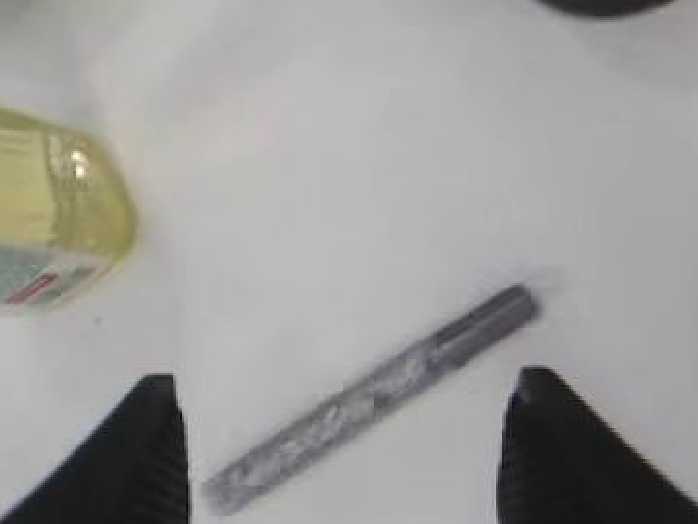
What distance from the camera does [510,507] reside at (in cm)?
11.4

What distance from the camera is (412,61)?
0.324 meters

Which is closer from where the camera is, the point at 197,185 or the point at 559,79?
the point at 559,79

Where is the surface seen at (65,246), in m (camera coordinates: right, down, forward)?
(-0.090, -0.005, 0.305)

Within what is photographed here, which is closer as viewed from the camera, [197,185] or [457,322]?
[457,322]

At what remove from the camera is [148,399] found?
0.360ft

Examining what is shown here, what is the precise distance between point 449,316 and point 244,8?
133 mm

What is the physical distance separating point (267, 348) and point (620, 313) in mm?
117

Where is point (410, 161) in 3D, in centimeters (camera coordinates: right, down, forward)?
(2.1, -3.4, 32.2)

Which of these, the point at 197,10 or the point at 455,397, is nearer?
the point at 455,397

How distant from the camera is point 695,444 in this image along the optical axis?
293mm

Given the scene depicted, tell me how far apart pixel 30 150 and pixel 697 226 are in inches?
8.28

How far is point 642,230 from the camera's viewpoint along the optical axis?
0.300 meters

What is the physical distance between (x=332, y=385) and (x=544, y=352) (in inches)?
2.79

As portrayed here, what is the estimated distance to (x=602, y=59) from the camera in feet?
1.005

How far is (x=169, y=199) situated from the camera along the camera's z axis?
346mm

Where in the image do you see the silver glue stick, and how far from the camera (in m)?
(375, 397), 0.310 m

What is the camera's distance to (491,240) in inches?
12.30
